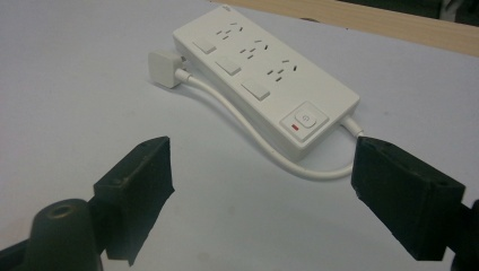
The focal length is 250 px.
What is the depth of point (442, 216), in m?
0.065
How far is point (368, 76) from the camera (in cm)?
27.6
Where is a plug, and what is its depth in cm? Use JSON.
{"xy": [165, 61], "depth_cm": 25.9}
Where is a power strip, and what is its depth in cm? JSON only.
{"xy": [296, 103], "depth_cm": 23.2}
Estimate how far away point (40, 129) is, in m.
0.262
